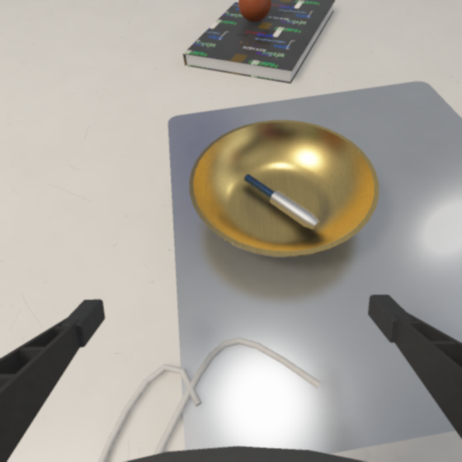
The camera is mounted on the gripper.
nearest to tool tip (the plug vs the spot at pixel column 376, row 68)	plug
fingertips to the bowl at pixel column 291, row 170 (metres; positive means right and down and forward)	0.046, -0.045, 0.143
fingertip-to-ball distance (metres)	0.381
required vertical end effector shift to the book, wrist frame (metres; positive means down)	-0.180
the book offset from gripper (L/R) (metres; use signs: + is right)	0.032
the spot at pixel column 66, row 88 L/R of the jaws	left
